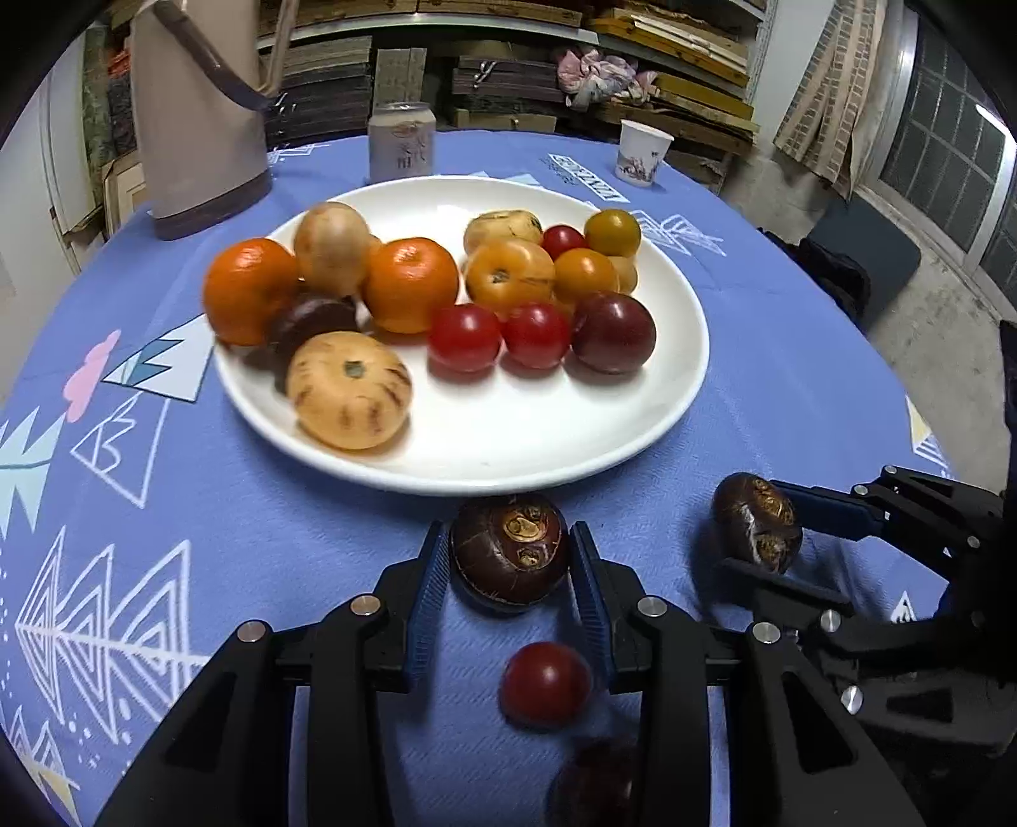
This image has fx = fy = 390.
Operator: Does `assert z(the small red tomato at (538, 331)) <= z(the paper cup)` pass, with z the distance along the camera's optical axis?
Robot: yes
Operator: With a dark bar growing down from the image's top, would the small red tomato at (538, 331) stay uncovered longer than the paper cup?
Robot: yes
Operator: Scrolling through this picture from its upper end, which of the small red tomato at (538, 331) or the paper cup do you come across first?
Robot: the paper cup
